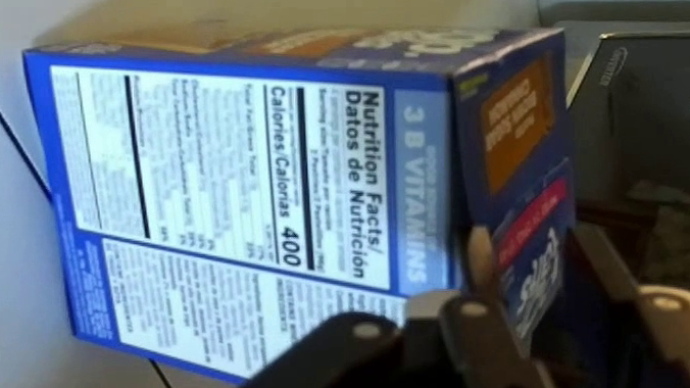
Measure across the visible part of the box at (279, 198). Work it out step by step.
Real size ≈ 15.5 cm
Edge pixels: (57, 218), (570, 174)
Size in pixels = √((570 − 57)² + (218 − 174)²) = 515 px
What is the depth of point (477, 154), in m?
0.171
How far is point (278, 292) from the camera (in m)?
0.204
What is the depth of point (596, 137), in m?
0.463
